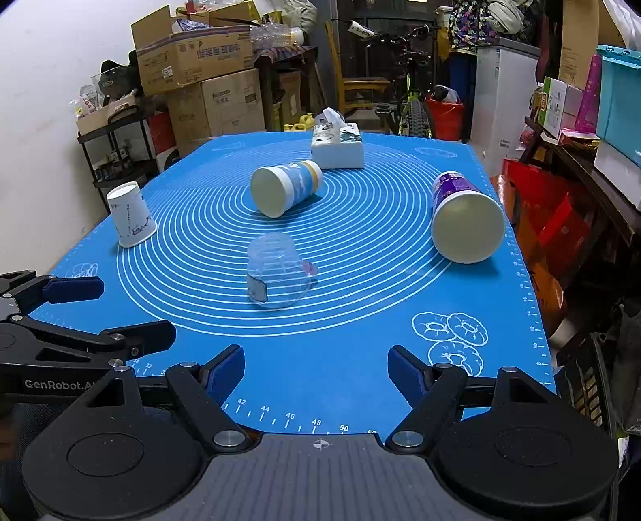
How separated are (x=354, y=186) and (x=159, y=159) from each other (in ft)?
3.780

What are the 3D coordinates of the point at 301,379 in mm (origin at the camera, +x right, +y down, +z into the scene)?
(-15, 91, 220)

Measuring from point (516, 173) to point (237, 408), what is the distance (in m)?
1.176

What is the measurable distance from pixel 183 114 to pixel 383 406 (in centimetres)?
133.8

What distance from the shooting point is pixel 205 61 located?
37.83 inches

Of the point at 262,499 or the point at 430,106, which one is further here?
the point at 430,106

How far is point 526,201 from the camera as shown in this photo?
93.0 centimetres

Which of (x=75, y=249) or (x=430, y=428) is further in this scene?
(x=75, y=249)

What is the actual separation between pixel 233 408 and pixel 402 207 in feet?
1.087

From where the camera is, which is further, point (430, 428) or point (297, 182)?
point (297, 182)

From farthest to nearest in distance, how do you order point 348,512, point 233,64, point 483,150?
point 483,150, point 233,64, point 348,512

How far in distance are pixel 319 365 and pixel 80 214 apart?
60.53 inches

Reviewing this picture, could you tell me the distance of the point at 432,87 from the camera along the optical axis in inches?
74.16

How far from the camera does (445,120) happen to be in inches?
75.07

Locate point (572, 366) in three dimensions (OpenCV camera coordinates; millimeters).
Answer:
(467, 185, 389)

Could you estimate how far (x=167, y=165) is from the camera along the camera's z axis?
1.265m

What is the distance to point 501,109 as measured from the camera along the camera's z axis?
1.178 m

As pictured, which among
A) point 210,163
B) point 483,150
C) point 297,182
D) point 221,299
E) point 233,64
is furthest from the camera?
point 483,150

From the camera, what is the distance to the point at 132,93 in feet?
3.187

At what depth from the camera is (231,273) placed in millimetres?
325

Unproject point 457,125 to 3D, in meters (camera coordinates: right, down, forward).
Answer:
(1.001, -1.010, 1.913)

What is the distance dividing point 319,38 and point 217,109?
1.262 meters

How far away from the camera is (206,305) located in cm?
28.8
